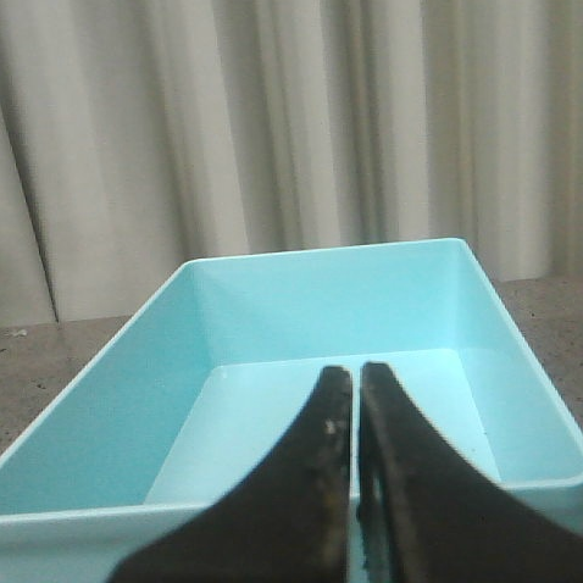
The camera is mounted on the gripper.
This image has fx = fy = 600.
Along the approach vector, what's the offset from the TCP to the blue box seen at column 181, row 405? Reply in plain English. 29.1 cm forward.
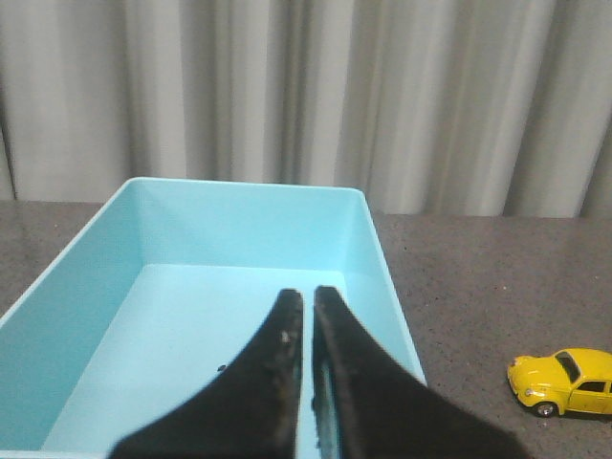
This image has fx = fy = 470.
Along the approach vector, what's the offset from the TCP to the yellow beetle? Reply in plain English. 20.1 cm forward.
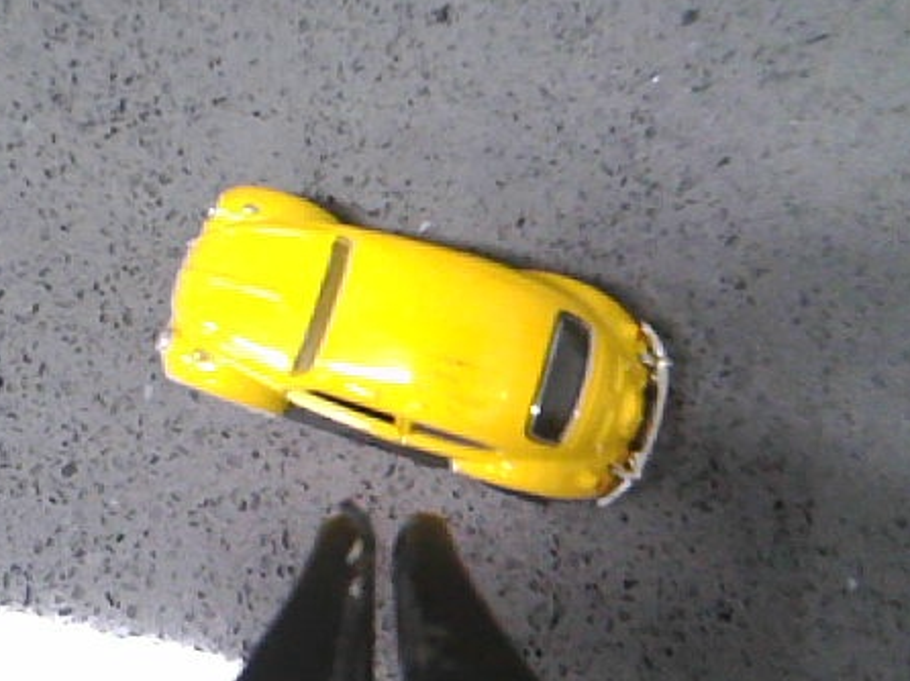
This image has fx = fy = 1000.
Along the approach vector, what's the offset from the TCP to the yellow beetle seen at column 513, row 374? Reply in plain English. 7.7 cm forward.
